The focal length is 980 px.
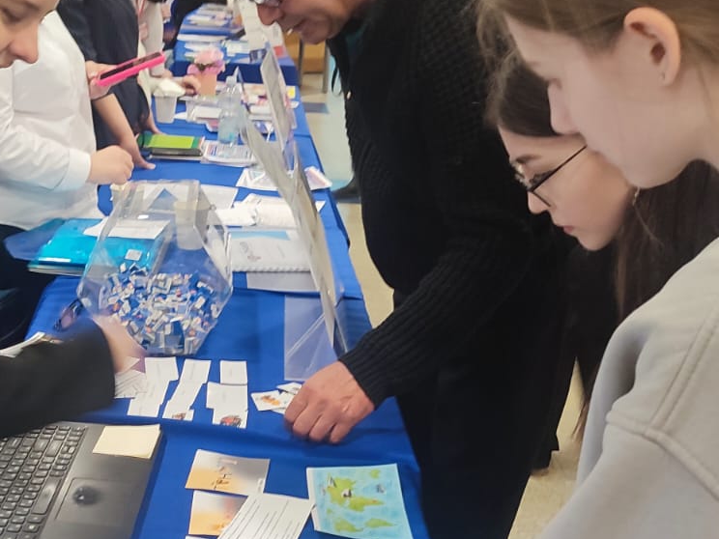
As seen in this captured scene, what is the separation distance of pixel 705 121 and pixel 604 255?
2.88 feet

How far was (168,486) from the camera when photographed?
4.12 feet

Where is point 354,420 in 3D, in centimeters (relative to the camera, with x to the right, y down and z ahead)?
(-1, 22, 139)

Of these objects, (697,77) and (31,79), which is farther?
(31,79)

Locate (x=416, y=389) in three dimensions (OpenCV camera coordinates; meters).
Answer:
(0.10, 0.23, 1.86)

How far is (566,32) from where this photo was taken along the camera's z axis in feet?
2.17

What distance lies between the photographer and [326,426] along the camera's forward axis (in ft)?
4.54

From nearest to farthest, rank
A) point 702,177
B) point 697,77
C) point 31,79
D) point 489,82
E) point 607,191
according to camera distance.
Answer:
point 697,77 < point 702,177 < point 607,191 < point 489,82 < point 31,79

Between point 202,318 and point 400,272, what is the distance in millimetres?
375

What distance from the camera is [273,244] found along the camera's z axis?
2185 mm

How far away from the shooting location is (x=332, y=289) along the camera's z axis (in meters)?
1.57

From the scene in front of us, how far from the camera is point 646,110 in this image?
0.66m

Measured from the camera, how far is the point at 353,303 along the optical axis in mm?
1970

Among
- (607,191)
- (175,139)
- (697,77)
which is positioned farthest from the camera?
(175,139)

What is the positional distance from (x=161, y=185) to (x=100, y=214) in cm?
20

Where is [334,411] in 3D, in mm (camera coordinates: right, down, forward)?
(-36, 202, 1381)

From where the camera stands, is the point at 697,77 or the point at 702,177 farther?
the point at 702,177

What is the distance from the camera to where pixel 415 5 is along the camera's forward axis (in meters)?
1.46

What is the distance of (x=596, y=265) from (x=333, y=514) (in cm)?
60

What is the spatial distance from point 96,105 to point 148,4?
184 cm

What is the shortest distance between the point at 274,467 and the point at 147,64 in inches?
54.2

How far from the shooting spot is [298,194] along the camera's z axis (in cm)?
153
